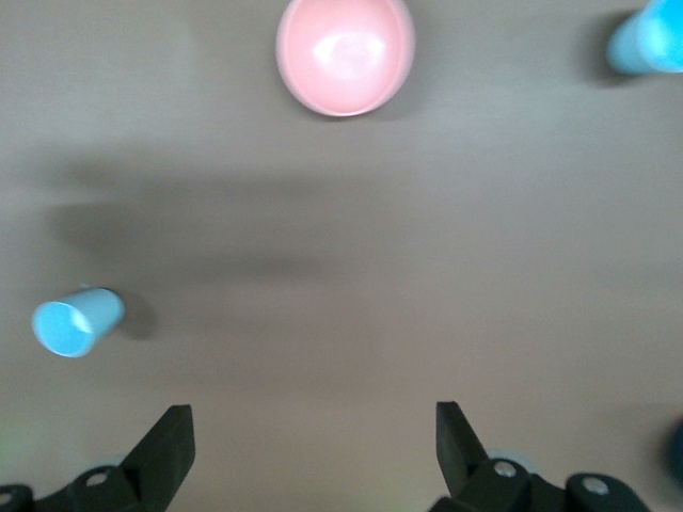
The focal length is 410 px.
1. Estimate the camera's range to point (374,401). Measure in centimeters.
About 59.7 centimeters.
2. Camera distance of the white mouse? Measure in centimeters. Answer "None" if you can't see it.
None
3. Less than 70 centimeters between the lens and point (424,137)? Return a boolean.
True
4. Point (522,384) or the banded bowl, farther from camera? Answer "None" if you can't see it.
None
